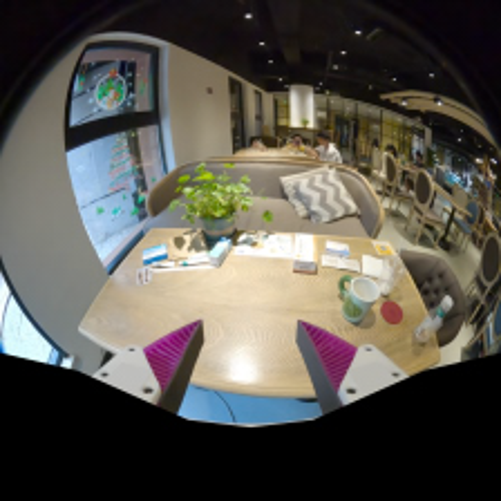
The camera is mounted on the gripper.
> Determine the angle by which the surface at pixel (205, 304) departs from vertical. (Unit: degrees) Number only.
90
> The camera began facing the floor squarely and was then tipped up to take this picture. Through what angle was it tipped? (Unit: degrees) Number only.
53
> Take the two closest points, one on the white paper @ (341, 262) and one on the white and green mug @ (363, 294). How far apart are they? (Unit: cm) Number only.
14.6
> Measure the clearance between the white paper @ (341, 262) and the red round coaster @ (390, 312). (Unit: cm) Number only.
16.1
